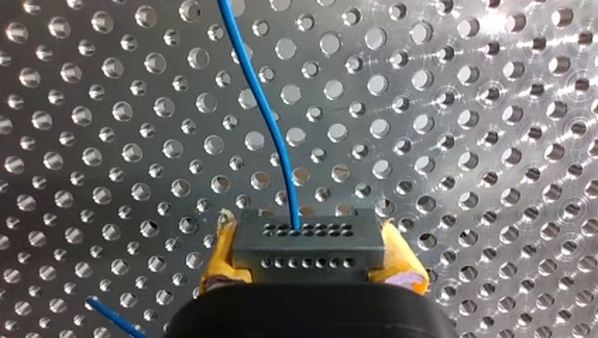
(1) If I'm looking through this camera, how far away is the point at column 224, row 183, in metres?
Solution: about 0.212m
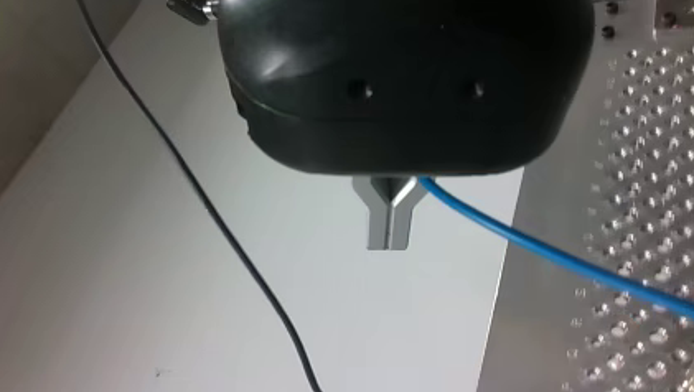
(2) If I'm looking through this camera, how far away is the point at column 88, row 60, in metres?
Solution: about 0.981m
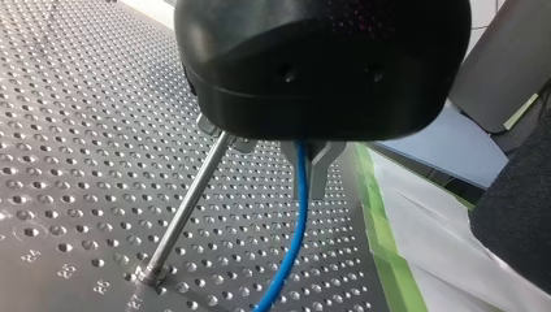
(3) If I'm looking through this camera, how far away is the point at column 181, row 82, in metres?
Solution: about 0.565m
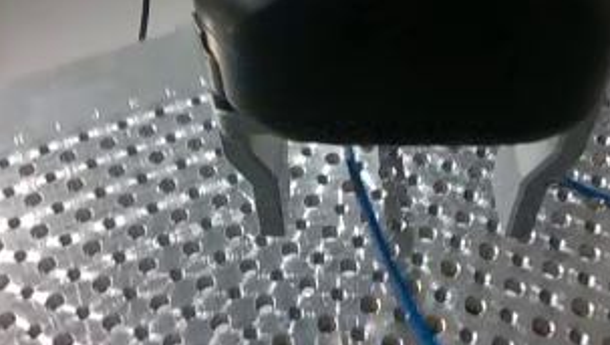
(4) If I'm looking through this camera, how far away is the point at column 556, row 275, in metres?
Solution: about 0.261m
